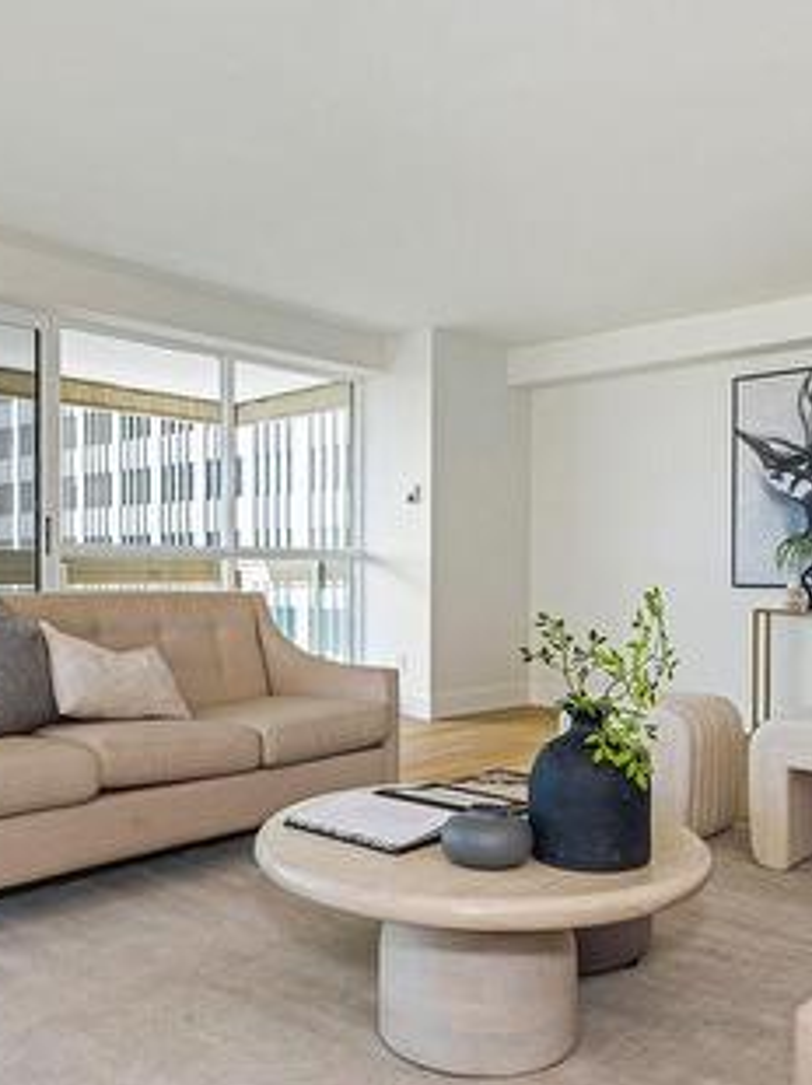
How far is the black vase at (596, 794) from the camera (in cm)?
178.4
